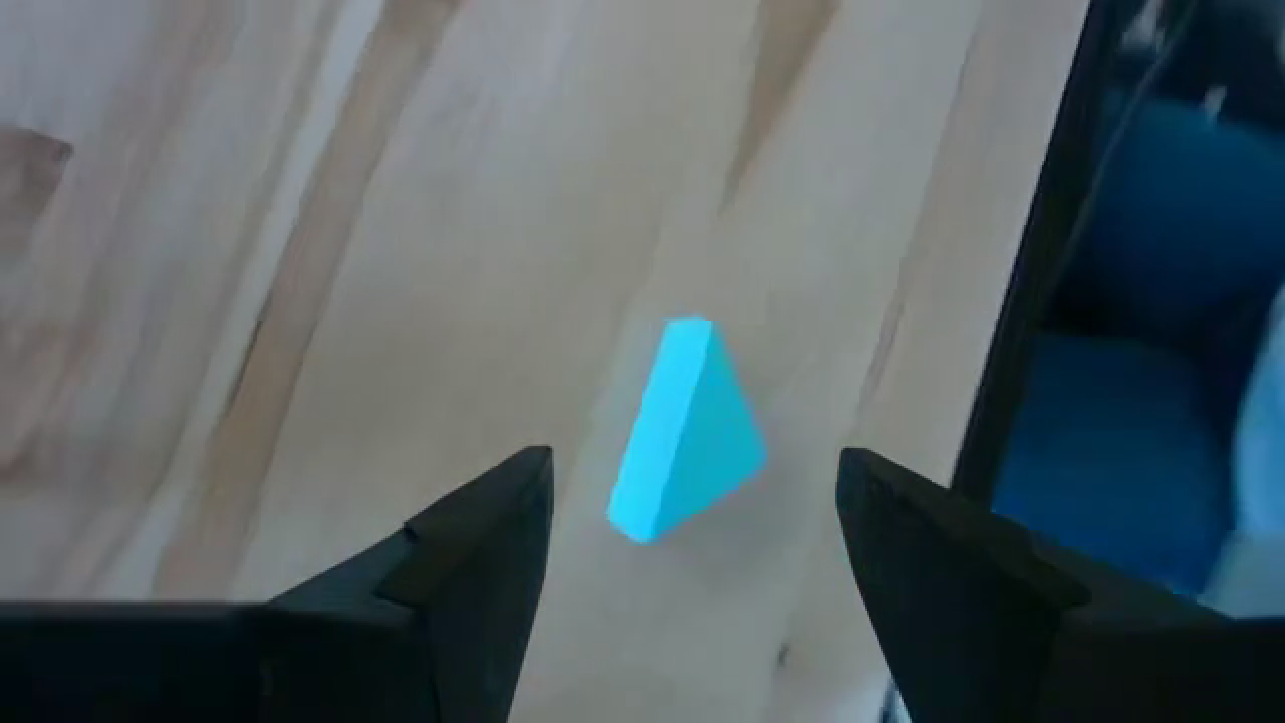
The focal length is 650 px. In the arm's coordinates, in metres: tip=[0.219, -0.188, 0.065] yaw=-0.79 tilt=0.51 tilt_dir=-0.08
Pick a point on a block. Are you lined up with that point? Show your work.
Block: at (683, 434)
Where the gripper would land: (561, 425)
Offset right in the image: about 0.025 m
Offset up in the image: about 0.000 m
Image right, in the arm's axes = (cos(yaw), sin(yaw)) = (cos(-0.79), sin(-0.79)) = (0.704, -0.710)
Image up, in the arm's axes = (-sin(yaw), cos(yaw)) = (0.710, 0.704)
Move = offset right * image right + offset up * image up = 0.025 * (0.704, -0.710) + 0.000 * (0.710, 0.704) = (0.018, -0.018) m
Goal = tip + move = (0.219, -0.188) + (0.018, -0.018) = (0.237, -0.206) m
Length of the move = sqrt(0.018^2 + (-0.018)^2) = 0.025 m
Lined up (within 0.02 m)? 0.025 >= 0.02, so no
